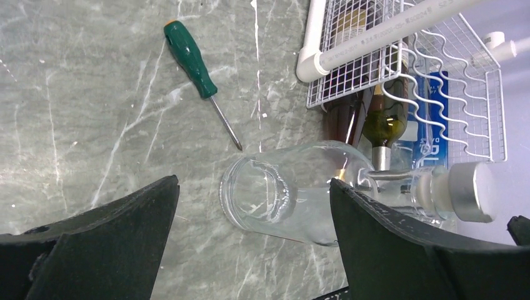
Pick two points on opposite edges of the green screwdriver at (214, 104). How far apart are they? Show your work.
Real span ≈ 16.1 cm
Edges: (169, 22), (240, 150)
Apparent span = sqrt((240 - 169)^2 + (150 - 22)^2) = 146 px
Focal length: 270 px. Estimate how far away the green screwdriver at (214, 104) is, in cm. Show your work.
Depth = focal length * real span / apparent span = 270 * 16.1 / 146 = 29.8 cm
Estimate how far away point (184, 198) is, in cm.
29.0
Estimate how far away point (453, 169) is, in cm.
14.9
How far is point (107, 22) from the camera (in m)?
0.267
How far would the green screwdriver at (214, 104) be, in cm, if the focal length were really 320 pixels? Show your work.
Depth = focal length * real span / apparent span = 320 * 16.1 / 146 = 35.3 cm
